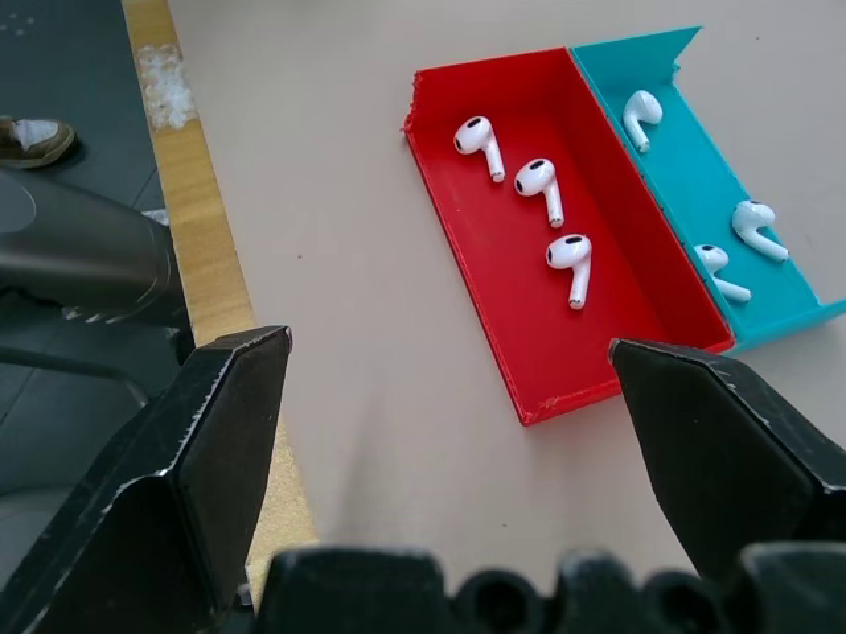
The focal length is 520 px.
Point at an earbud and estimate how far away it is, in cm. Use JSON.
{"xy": [536, 178], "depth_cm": 22.3}
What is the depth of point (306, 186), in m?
0.226
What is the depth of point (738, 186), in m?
0.243
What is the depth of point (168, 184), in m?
0.222
